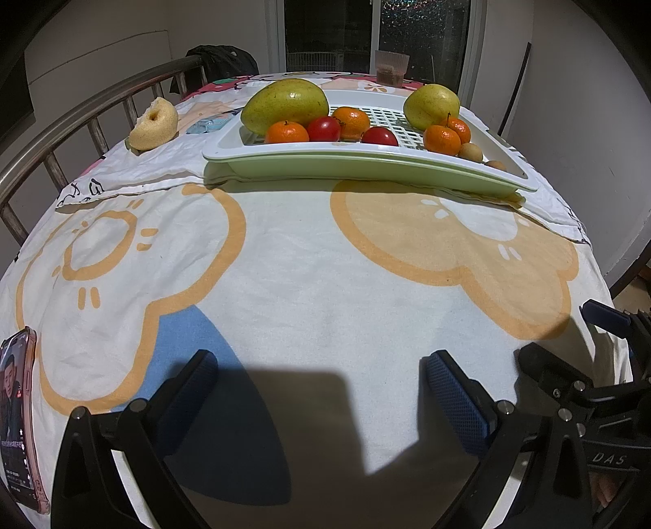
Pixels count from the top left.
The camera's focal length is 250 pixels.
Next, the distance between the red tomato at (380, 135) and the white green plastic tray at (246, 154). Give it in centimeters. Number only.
10.9
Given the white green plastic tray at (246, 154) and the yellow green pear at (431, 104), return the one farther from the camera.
yellow green pear
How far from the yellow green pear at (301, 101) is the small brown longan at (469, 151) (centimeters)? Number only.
16.7
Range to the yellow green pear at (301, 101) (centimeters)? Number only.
18.0
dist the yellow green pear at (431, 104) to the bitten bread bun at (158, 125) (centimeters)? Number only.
35.6
